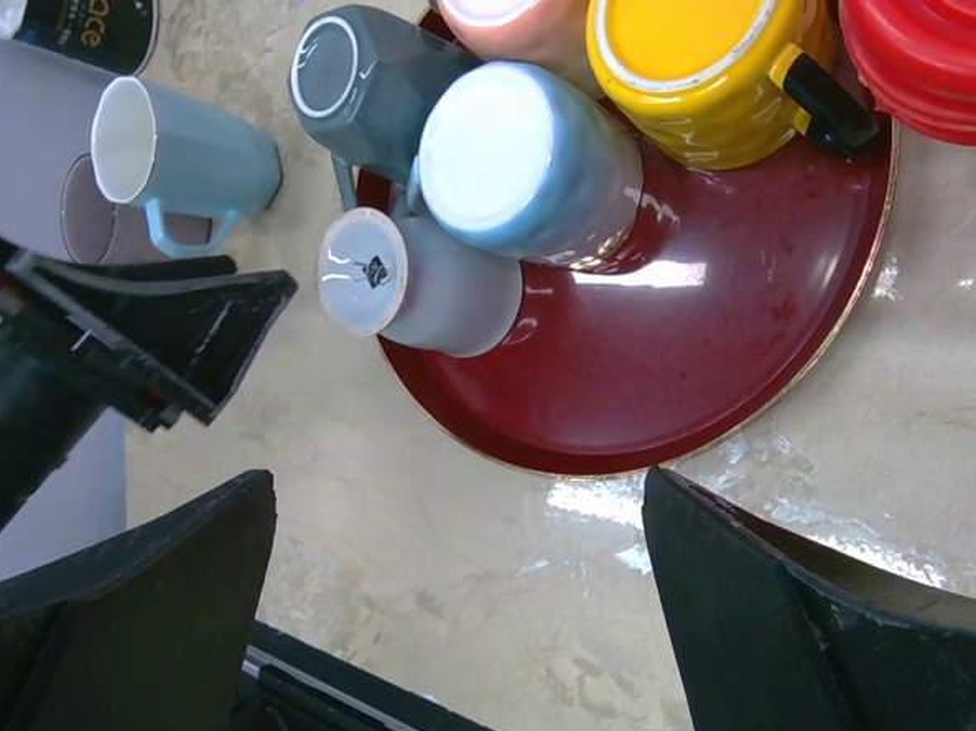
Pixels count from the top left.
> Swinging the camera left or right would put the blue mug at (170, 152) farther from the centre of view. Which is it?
right
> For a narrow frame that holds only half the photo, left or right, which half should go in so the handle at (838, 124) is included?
right
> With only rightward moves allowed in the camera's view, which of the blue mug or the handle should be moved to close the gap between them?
the blue mug
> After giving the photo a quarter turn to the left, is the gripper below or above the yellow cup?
below
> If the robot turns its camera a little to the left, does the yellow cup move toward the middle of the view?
no
